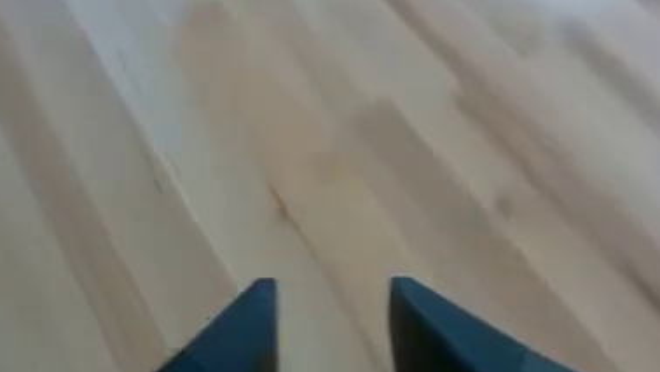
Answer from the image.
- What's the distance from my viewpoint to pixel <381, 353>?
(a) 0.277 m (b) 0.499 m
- a
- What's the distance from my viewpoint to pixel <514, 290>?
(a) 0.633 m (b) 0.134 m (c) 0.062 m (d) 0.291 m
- d
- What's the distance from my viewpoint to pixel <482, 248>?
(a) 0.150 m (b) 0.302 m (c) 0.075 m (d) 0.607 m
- b
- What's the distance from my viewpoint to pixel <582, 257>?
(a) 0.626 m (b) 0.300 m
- b
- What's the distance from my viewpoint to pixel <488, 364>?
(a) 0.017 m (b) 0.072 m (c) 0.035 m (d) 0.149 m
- b
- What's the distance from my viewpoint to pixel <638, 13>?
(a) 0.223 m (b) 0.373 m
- b
